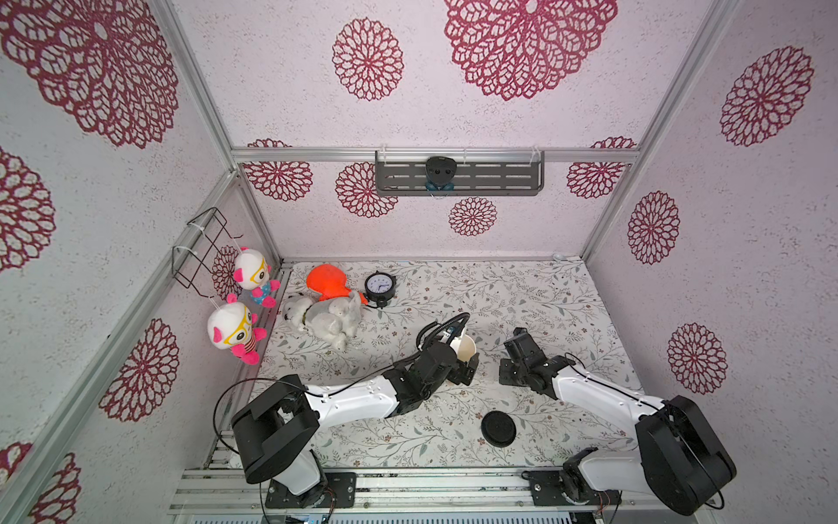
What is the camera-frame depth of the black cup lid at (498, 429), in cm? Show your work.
Opposite edges: (480, 429), (516, 429)
True size ≈ 9.3 cm
Apparent size = 516 - 480 = 36 px
Focal length ≈ 320 px
Depth = focal length * true size / apparent size = 320 * 9.3 / 36 = 82.7 cm
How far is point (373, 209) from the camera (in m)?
1.119
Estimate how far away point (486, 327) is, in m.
1.048
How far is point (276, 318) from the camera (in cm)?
107.5
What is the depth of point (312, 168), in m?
0.993
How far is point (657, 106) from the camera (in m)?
0.862
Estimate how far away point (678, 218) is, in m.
0.846
